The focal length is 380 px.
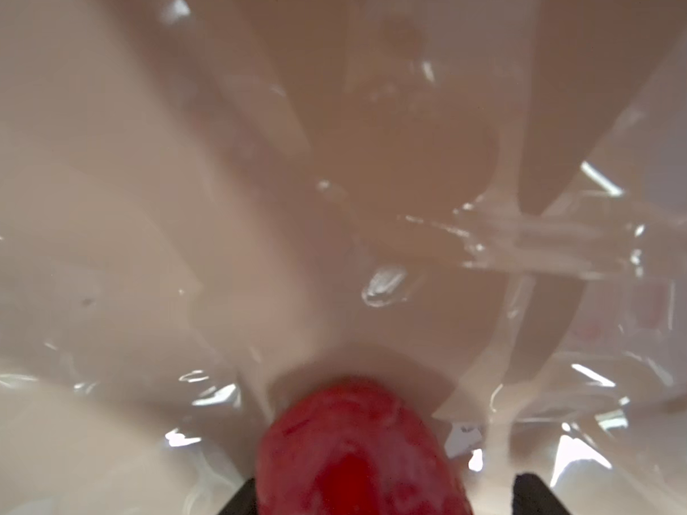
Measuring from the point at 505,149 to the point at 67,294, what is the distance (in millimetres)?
76

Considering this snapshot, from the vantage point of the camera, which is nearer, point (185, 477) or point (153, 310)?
point (153, 310)

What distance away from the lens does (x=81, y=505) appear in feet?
0.30

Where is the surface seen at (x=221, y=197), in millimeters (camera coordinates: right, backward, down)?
(-19, -63, -9)

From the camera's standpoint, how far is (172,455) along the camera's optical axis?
0.09 meters

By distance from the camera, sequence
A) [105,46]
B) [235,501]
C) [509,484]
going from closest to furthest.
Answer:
[105,46] < [235,501] < [509,484]

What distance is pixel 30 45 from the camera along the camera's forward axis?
5.3 centimetres

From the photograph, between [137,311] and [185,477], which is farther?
[185,477]

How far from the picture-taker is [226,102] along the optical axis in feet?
0.19

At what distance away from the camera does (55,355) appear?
0.244 feet

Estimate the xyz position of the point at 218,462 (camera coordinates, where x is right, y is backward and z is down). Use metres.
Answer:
(-0.030, -0.093, 0.046)

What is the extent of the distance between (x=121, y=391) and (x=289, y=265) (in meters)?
0.04

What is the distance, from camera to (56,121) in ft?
0.19

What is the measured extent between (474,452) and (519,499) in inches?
0.72

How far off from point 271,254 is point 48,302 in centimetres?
3.7

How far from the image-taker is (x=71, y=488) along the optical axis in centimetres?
9.0

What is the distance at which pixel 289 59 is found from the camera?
5.6cm

